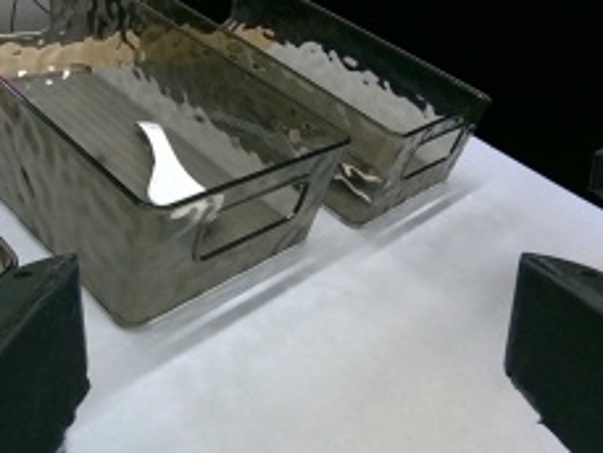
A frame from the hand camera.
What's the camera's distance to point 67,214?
It's 26.6 cm away.
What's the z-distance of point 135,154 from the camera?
The depth is 38.7 cm.
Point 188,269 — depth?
27.4 cm from the camera.
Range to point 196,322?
Estimated at 28.8 cm.
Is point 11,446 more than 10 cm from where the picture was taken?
Nope.
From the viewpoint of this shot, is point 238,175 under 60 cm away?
Yep.
